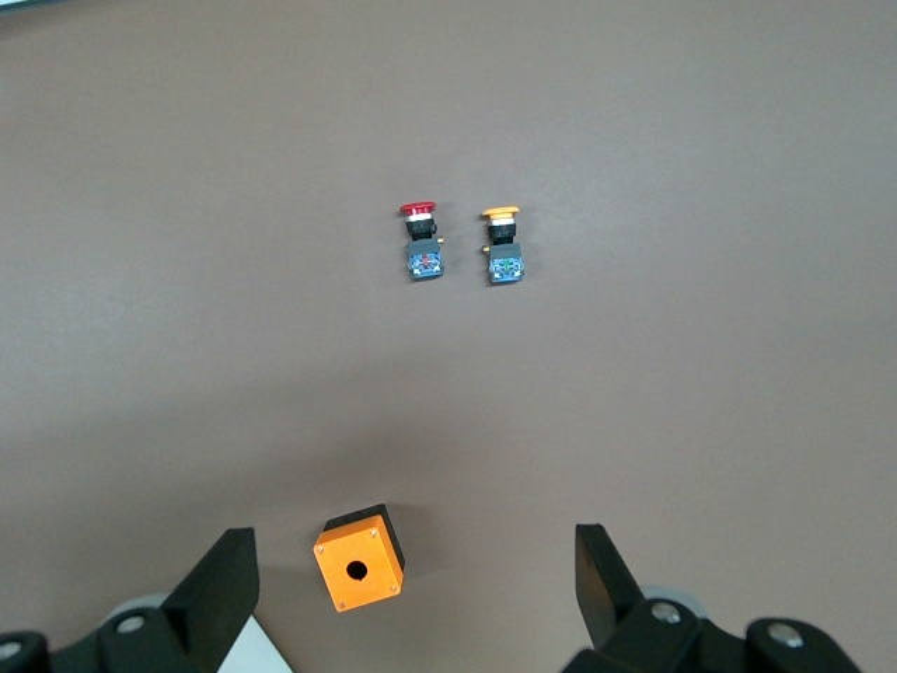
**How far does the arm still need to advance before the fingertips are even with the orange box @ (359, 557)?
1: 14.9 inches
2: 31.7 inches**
1

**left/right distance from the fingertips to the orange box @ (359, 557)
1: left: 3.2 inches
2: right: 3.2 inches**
1

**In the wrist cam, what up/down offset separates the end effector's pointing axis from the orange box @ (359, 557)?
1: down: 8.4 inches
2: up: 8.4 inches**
1

